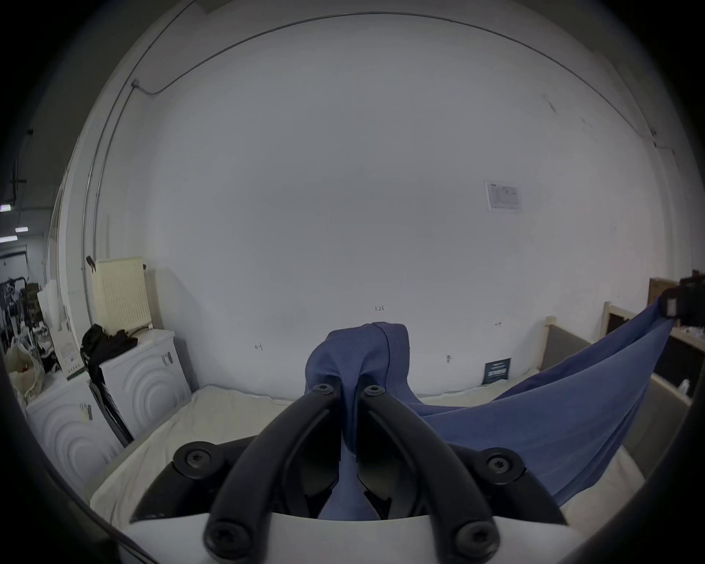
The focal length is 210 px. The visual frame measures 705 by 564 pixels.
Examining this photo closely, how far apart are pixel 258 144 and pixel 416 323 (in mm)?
1199

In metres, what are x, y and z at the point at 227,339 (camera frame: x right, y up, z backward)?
(-0.715, -0.318, -1.027)

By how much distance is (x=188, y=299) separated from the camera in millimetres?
1030

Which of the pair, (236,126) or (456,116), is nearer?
(456,116)

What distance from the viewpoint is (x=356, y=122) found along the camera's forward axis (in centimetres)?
80.8

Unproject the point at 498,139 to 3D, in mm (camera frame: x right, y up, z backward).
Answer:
(758, 749, -745)

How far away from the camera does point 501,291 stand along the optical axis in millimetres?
857

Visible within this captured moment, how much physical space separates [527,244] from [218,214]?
161.9 cm

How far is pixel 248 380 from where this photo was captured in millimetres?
1046

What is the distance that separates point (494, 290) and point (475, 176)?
1.828ft

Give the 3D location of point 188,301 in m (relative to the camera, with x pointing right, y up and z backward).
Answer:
(-1.011, -0.111, -1.032)

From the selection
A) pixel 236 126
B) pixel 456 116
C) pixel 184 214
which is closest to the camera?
pixel 456 116

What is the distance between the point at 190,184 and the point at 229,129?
407mm

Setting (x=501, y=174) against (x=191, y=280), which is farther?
(x=191, y=280)

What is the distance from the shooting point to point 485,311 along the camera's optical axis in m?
0.877

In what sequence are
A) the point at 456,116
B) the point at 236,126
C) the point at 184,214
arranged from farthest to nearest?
the point at 184,214, the point at 236,126, the point at 456,116

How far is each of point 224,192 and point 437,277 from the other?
45.25 inches

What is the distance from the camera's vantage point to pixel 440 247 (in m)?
0.863

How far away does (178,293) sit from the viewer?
3.403 ft

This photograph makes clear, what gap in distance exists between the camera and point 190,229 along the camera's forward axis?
96.8 cm

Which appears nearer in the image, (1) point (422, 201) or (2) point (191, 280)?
(1) point (422, 201)

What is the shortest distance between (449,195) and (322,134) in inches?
25.98

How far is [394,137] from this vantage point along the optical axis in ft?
2.644
